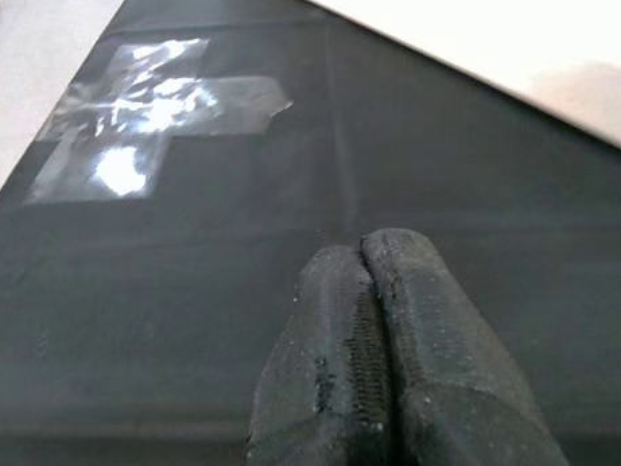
I want to know how far the point at [543, 138] is from the camera. The camera is separated from the point at [543, 138] by 0.249 meters.
The point at [100, 143] or the point at [185, 230]: which one is nearer the camera? Measured from the camera, the closer of the point at [100, 143] and the point at [185, 230] is the point at [185, 230].
how far away is the point at [348, 104] from the camera in this shot Seen from the camera, the point at [348, 104] lies at a depth of 0.280 meters.
The point at [111, 144] is how far from the camera? Relative to the camera, the point at [111, 144] sits at a depth of 0.273 meters.
Tell me the distance from the viewpoint to the point at [45, 279]. The distance between the lens and the point at [45, 279] is 0.213 meters.
What's the range from the camera to the point at [600, 253]? In this image, the depth of the point at [600, 253] is roughly 0.201 meters.
Taking depth into account, what's the distance between the point at [600, 253] and the point at [111, 144]? distance from the point at [600, 253] to the point at [111, 144] is roughly 0.226 meters
